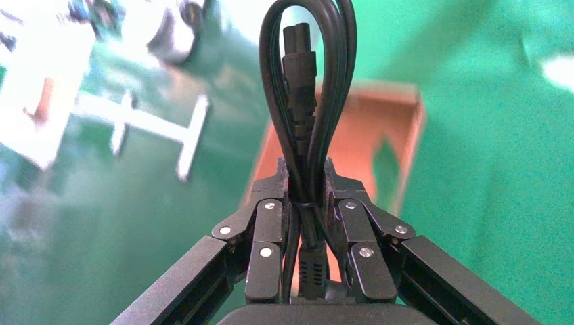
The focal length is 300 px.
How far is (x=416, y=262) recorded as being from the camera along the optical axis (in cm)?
9.4

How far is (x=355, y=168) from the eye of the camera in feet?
1.167

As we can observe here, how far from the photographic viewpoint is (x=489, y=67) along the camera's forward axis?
0.305m

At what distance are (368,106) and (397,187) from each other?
0.106 meters

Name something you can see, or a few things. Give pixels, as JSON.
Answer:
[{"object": "cord", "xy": [307, 80]}]

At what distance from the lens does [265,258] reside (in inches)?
3.59

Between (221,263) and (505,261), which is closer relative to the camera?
(221,263)

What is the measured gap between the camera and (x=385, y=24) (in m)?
0.376

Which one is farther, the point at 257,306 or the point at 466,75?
the point at 466,75

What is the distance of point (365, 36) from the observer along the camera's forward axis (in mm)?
386

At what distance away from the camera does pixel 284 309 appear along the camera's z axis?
7.0cm

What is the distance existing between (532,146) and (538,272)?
4.49 inches

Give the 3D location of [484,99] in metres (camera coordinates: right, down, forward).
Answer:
(0.203, -0.069, 0.302)

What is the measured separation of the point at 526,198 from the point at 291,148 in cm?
25.6

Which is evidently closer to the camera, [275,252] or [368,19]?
[275,252]

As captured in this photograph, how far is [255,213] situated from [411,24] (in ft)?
1.139

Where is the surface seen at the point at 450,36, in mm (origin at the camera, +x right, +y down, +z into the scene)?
(183, -146, 329)

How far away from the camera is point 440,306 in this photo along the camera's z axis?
0.291ft
